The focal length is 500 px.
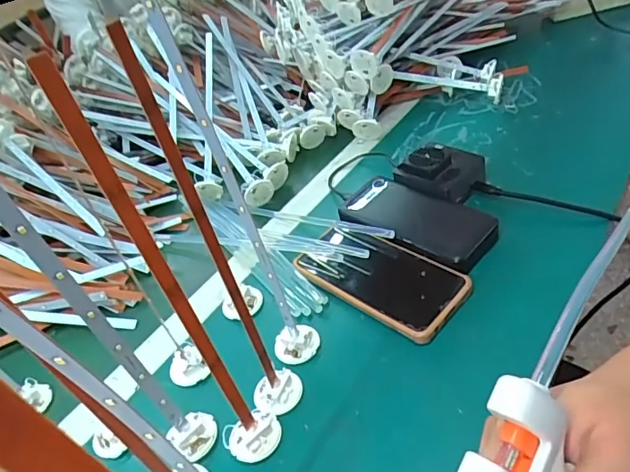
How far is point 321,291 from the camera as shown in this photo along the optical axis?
477 millimetres

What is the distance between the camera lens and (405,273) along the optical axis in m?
0.459

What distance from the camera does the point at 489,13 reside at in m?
0.726

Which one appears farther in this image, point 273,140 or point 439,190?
point 273,140

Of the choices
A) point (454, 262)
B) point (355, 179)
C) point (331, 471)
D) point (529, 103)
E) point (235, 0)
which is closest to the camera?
point (331, 471)

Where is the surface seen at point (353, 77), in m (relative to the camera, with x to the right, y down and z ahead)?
(0.050, -0.201, 0.633)

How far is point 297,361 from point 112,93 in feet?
1.669

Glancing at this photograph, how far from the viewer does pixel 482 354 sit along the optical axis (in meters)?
0.395

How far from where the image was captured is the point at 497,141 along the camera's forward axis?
599 millimetres

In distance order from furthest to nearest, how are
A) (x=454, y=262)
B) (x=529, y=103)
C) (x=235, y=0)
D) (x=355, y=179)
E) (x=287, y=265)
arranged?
1. (x=235, y=0)
2. (x=529, y=103)
3. (x=355, y=179)
4. (x=287, y=265)
5. (x=454, y=262)

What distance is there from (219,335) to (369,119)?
34.0 centimetres

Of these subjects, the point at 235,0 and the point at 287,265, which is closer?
the point at 287,265

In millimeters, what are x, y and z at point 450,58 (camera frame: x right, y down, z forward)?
(192, -251, 700)

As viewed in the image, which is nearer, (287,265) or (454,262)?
(454,262)

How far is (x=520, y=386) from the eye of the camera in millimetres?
211

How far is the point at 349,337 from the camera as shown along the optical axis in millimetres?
439

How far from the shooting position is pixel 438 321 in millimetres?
410

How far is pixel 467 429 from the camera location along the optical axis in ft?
1.155

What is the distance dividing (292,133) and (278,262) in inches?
8.83

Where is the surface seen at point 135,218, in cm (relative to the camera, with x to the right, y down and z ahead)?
(-8.8, -0.9, 25.4)

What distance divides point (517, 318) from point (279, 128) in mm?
403

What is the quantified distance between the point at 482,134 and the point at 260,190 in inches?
11.13

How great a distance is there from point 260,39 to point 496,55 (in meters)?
0.344
